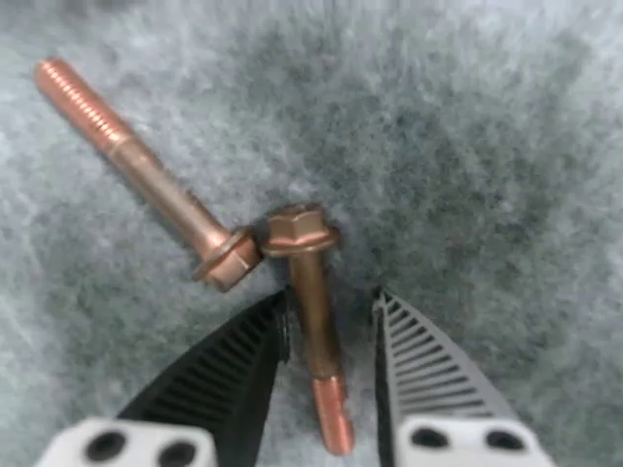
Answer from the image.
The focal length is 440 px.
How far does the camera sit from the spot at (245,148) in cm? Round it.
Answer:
11 cm
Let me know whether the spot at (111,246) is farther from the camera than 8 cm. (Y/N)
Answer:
Y
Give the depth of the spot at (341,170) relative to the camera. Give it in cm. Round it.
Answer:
11 cm
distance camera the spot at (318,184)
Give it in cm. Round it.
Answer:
11 cm
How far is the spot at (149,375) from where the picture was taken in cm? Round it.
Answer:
13 cm
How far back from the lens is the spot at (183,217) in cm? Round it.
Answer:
11 cm
